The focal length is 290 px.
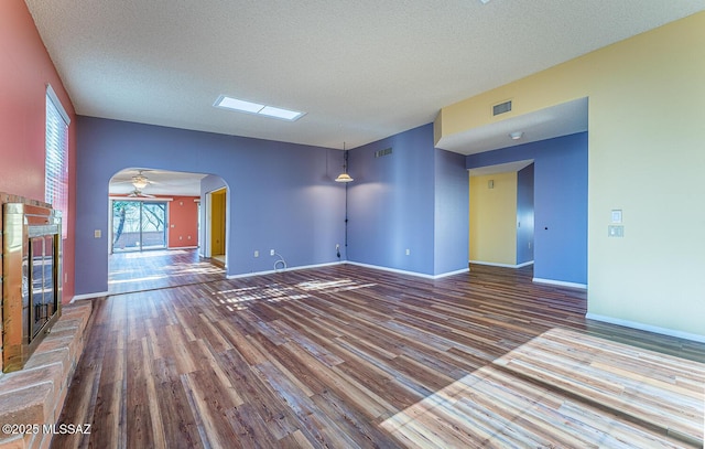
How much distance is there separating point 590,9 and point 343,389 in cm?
394

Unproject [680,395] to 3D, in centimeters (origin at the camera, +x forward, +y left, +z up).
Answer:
(201, -227, -118)

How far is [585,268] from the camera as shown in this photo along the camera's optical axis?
16.7ft

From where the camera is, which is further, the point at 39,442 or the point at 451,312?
the point at 451,312

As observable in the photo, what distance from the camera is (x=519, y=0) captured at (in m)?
2.53

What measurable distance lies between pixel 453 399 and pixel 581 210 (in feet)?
15.8

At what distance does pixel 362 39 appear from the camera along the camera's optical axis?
304 centimetres

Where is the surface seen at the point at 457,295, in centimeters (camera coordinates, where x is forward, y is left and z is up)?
(470, -171, -114)

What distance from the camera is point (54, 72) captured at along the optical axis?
3.39 m

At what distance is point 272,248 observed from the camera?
679 centimetres

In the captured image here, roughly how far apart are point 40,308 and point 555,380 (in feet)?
12.5

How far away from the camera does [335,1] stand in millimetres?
2523

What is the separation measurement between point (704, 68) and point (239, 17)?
445 centimetres

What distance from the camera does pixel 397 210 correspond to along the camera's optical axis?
6676mm

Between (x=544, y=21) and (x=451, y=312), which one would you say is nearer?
(x=544, y=21)

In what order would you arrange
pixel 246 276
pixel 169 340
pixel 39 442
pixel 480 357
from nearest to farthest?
pixel 39 442 → pixel 480 357 → pixel 169 340 → pixel 246 276

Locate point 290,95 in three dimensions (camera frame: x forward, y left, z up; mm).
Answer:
(4398, 944, 1954)

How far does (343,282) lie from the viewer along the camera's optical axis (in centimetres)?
568

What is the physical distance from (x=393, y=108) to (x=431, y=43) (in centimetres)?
189

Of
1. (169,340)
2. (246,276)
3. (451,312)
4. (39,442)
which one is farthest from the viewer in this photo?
(246,276)

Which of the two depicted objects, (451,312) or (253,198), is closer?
(451,312)

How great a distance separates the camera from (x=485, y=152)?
6375mm

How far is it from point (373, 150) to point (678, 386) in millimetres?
6227
